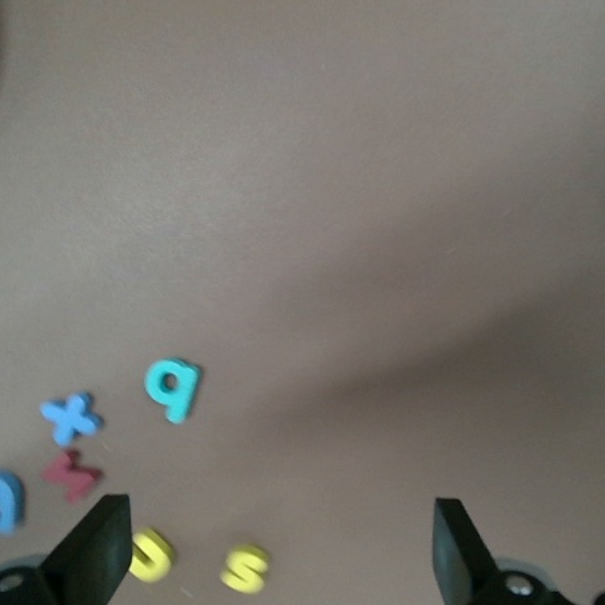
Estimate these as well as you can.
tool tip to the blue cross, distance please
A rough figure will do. About 17 cm.
